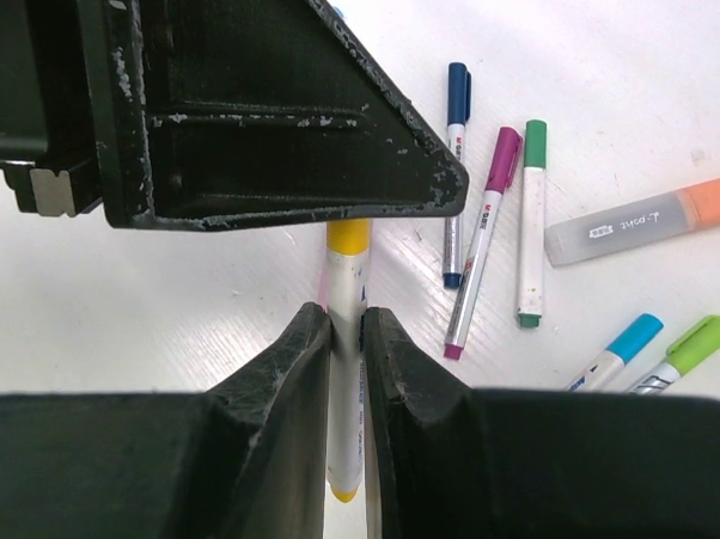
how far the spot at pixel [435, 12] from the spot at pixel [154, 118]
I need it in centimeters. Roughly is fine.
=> It comes to 27 cm.
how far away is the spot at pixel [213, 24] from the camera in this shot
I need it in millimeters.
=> Somewhere near 95 mm.
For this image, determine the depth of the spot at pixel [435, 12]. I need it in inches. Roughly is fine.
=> Estimated at 12 in.
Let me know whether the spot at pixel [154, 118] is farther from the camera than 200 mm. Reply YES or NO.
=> NO.
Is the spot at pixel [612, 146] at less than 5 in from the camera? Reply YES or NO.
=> NO.
